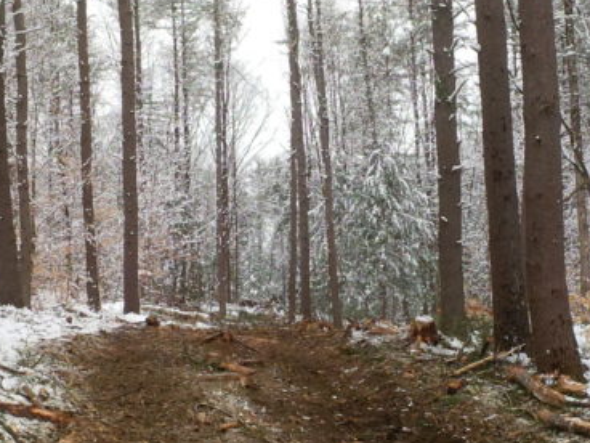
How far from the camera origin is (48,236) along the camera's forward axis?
31358 millimetres

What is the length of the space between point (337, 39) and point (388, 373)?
90.5ft

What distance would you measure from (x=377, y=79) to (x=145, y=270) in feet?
47.7

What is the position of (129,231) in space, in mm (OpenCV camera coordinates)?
(-3998, 321, 19183)

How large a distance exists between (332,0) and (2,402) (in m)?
32.2

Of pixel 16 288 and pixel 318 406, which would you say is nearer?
pixel 318 406

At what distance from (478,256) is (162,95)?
684 inches

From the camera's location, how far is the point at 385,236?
1019 inches

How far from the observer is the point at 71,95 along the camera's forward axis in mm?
31247

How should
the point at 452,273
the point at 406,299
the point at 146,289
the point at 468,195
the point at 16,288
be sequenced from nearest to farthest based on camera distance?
the point at 452,273 < the point at 16,288 < the point at 406,299 < the point at 468,195 < the point at 146,289

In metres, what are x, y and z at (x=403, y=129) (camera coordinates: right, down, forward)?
(4.95, -4.06, 34.74)

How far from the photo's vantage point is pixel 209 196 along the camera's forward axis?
46826 mm

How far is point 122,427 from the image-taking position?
24.8ft

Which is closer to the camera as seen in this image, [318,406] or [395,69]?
[318,406]

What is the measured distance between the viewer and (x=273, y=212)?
4494cm

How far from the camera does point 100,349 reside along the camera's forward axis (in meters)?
12.1

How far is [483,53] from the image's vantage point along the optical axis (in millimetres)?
10288

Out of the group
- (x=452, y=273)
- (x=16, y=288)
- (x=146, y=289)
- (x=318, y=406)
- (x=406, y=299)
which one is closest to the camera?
(x=318, y=406)

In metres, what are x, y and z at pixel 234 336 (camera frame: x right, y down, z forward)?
(-1.09, 2.17, 14.27)

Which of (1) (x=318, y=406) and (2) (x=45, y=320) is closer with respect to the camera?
(1) (x=318, y=406)

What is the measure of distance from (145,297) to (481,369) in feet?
109

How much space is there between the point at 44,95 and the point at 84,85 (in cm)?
1386

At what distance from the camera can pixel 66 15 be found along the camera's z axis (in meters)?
31.4
